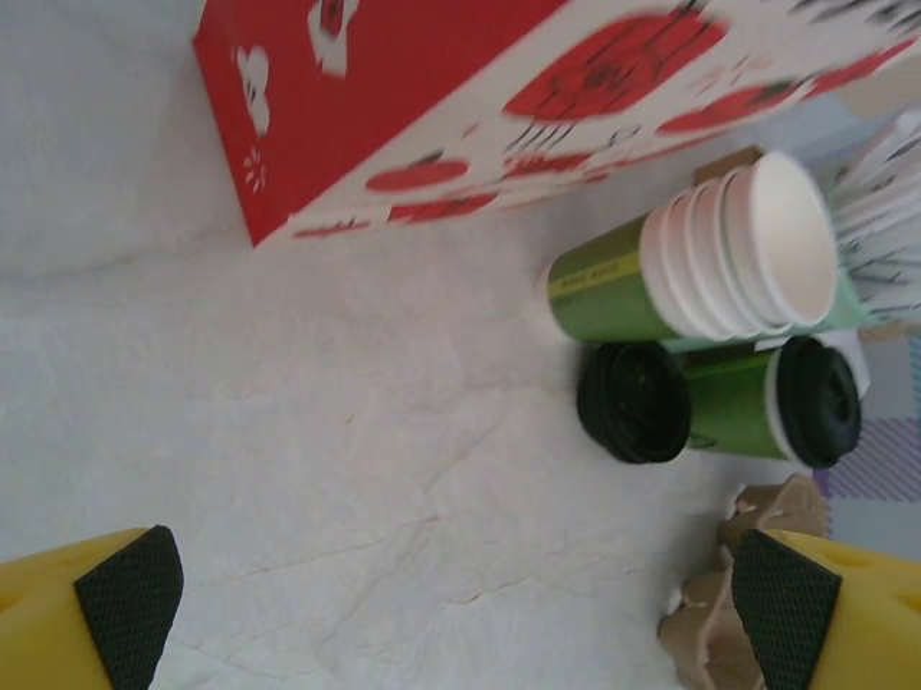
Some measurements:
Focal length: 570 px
Suppose the black lid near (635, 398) was the goal and the gripper had been traveling to the right as the camera sees it. Has it stopped short or overshot? Format: JSON
Answer:
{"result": "stopped short"}
Coming at the black lid from the side nearest the gripper: is that from the right or left in the image? Format: JSON
Answer:
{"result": "left"}
